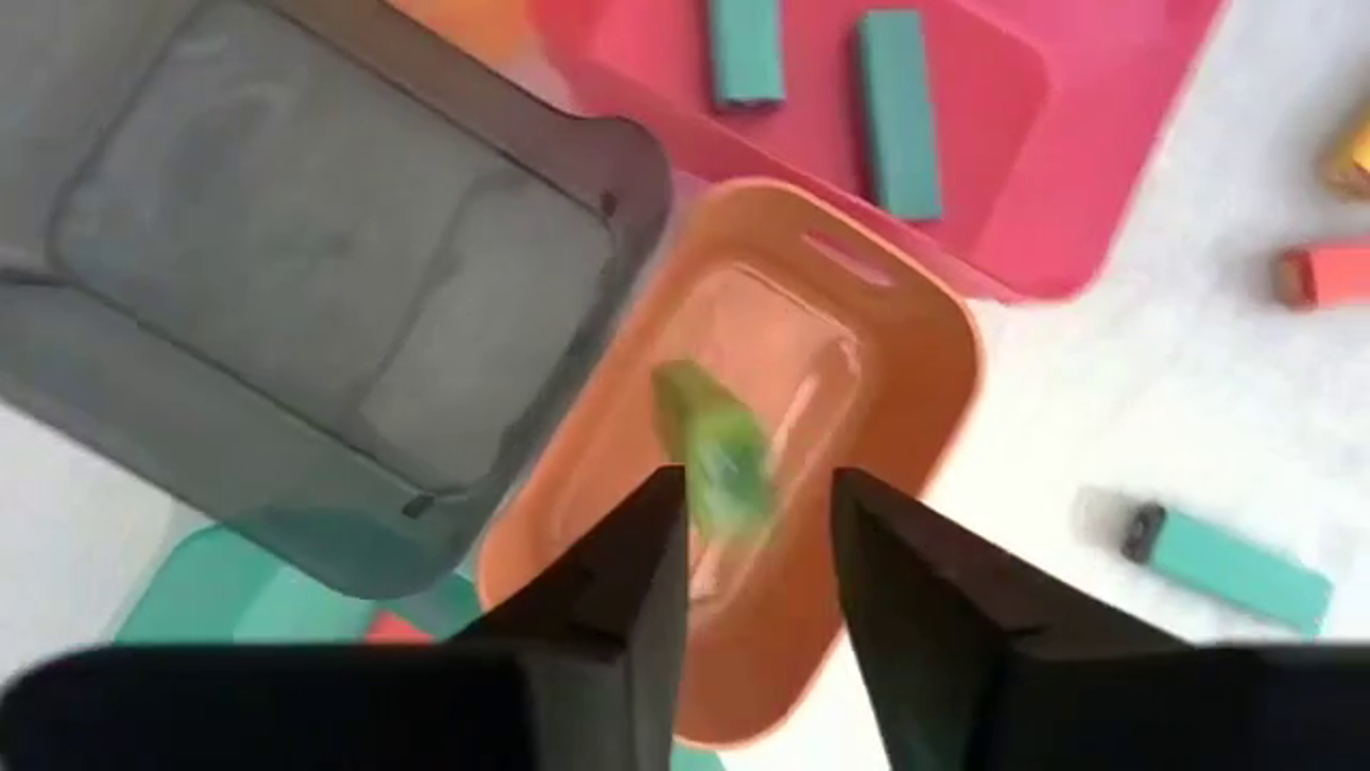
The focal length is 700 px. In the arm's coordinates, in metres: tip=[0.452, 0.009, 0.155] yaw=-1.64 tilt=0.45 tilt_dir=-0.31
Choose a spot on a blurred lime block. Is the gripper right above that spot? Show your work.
Blurred lime block: pixel (713, 455)
Going straight down, the gripper lands at: (667, 467)
Offset right in the image ≈ 0.015 m
Offset up in the image ≈ 0.005 m
Image right, in the arm's axes = (cos(yaw), sin(yaw)) = (cos(-1.64), sin(-1.64)) = (-0.069, -0.998)
Image up, in the arm's axes = (-sin(yaw), cos(yaw)) = (0.998, -0.069)
Move = offset right * image right + offset up * image up = 0.015 * (-0.069, -0.998) + 0.005 * (0.998, -0.069) = (0.004, -0.015) m
New position = tip + move = (0.452, 0.009) + (0.004, -0.015) = (0.456, -0.006) m
Distance to move = sqrt(0.004^2 + (-0.015)^2) = 0.016 m
Lined up (within 0.02 m)? 0.016 < 0.02, so yes
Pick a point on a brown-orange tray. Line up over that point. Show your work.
Brown-orange tray: pixel (859, 429)
Going straight down, the gripper lands at: (667, 467)
Offset right in the image ≈ 0.071 m
Offset up in the image ≈ 0.014 m
Image right, in the arm's axes = (cos(yaw), sin(yaw)) = (cos(-1.64), sin(-1.64)) = (-0.069, -0.998)
Image up, in the arm's axes = (-sin(yaw), cos(yaw)) = (0.998, -0.069)
Move = offset right * image right + offset up * image up = 0.071 * (-0.069, -0.998) + 0.014 * (0.998, -0.069) = (0.009, -0.072) m
New position = tip + move = (0.452, 0.009) + (0.009, -0.072) = (0.461, -0.063) m
Distance to move = sqrt(0.009^2 + (-0.072)^2) = 0.073 m
Lined up before the move (within 0.02 m)? 0.073 >= 0.02, so no
